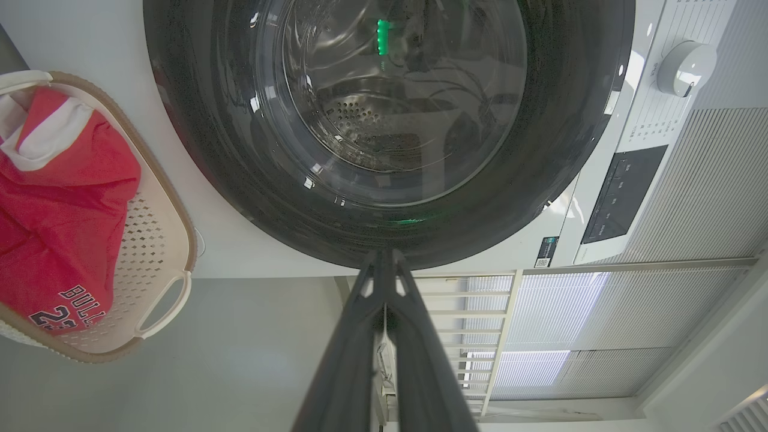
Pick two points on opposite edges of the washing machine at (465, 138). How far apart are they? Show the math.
Physical size: about 64.1 cm
Opposite edges: (180, 138), (674, 138)
Size in pixels = 674 - 180 = 494 px
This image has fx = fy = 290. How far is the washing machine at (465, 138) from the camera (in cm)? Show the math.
Distance = focal length * physical size / size in pixels = 290 * 64.1 / 494 = 37.6 cm
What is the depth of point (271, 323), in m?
1.002
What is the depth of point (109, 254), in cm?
37.4
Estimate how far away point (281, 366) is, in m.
1.053
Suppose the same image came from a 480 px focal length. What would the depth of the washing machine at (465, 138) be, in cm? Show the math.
Distance = focal length * physical size / size in pixels = 480 * 64.1 / 494 = 62.3 cm
